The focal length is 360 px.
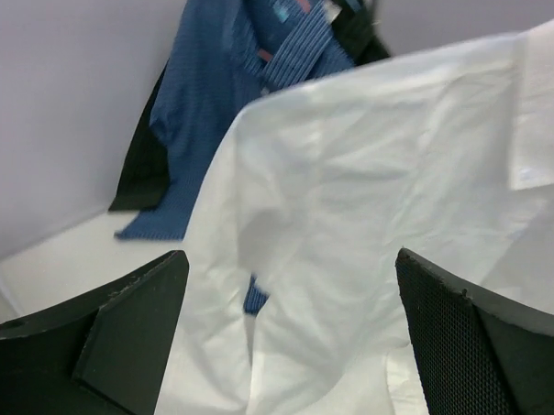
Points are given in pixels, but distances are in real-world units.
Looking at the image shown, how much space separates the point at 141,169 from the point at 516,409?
2.608 feet

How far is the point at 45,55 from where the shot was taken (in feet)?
1.893

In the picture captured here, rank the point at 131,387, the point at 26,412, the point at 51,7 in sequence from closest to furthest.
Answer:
the point at 26,412, the point at 131,387, the point at 51,7

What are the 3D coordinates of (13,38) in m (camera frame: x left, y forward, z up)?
(0.391, 0.539, 0.252)

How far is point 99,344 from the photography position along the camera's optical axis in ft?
0.277

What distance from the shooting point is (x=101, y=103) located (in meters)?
0.672

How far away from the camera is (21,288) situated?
598 millimetres

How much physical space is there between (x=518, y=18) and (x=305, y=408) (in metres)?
0.774

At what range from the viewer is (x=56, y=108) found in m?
0.623

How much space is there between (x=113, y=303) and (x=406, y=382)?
0.478m

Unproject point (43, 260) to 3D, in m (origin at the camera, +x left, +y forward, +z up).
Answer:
(0.418, 0.644, -0.095)

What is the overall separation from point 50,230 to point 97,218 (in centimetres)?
8.8

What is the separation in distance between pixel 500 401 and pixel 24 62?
2.328 ft

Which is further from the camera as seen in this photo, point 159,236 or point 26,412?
point 159,236

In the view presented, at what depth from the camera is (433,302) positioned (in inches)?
4.25

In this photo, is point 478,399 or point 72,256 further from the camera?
point 72,256

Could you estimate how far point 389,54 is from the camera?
52.1 centimetres

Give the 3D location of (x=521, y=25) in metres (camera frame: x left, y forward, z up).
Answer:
(-0.464, 0.667, 0.347)

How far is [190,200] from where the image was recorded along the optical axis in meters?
0.754

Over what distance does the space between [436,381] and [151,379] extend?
0.089 meters

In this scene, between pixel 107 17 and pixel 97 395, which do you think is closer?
pixel 97 395

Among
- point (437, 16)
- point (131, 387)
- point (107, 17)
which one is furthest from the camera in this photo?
point (437, 16)

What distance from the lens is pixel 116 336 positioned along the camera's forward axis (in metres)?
0.093
